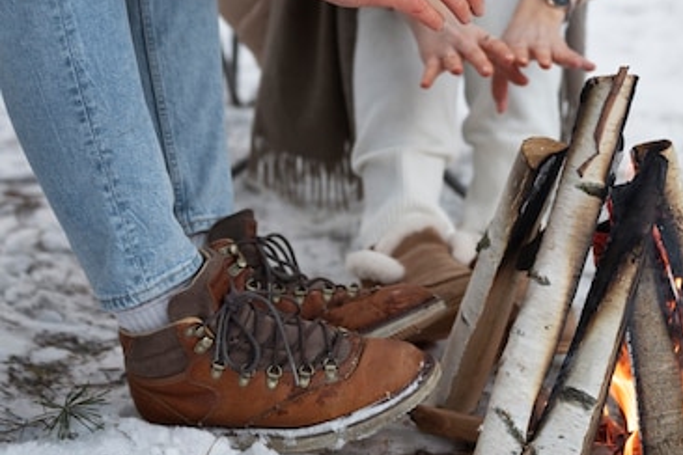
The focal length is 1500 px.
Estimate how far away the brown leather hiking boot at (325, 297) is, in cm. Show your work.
Edges: (208, 232), (424, 330)
Physical size ≈ 38.4 cm
Size in the image = sqrt((424 - 208)^2 + (330 - 232)^2) = 237 px
Depth = focal length * physical size / size in the image = 1500 * 38.4 / 237 = 243.0 cm
